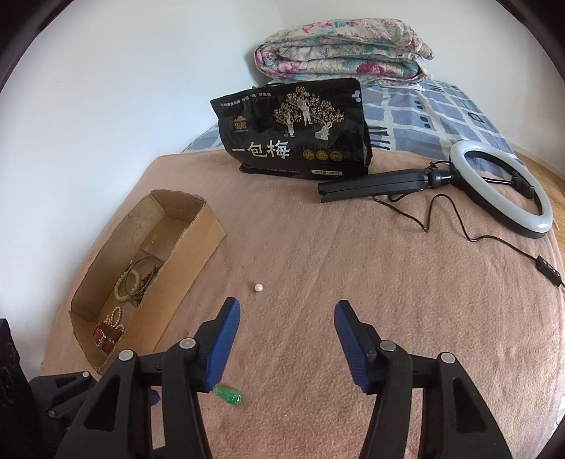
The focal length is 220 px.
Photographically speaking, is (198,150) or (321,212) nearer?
(321,212)

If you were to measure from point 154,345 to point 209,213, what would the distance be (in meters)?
0.183

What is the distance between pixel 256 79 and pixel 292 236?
38.04 inches

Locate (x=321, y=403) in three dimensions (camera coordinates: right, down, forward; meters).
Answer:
(0.033, 0.138, 0.151)

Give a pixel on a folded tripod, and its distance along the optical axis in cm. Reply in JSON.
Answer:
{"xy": [381, 184], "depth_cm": 26.2}

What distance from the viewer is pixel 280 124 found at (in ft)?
0.897

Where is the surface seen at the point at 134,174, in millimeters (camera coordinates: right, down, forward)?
(-429, -203, 491)

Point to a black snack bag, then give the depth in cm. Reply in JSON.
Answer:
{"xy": [293, 131], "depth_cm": 27.1}

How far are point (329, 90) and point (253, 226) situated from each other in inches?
8.09

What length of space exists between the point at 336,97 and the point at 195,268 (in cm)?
27.4

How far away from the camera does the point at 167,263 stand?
0.209 metres

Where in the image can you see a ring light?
[501,187]

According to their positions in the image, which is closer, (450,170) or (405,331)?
(405,331)

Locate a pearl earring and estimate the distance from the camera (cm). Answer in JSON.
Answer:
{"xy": [259, 288], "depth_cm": 23.2}

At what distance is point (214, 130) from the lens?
643 millimetres

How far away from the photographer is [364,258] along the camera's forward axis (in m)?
0.228

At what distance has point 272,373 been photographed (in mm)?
178

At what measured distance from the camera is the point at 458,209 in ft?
0.755

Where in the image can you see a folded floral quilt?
(343,46)

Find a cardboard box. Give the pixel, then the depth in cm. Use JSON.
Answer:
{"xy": [191, 254], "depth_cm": 24.2}

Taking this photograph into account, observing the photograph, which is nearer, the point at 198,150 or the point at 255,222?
the point at 255,222

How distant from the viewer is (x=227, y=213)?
325mm

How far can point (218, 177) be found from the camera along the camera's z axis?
1.311ft
